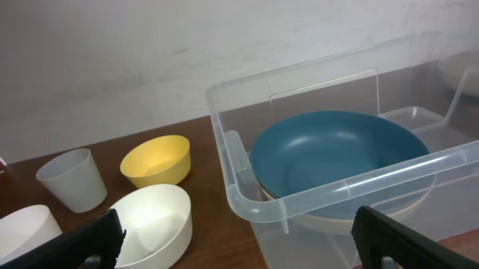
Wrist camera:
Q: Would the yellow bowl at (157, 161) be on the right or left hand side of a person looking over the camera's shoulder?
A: left
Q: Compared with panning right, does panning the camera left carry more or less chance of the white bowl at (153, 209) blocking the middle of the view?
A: more
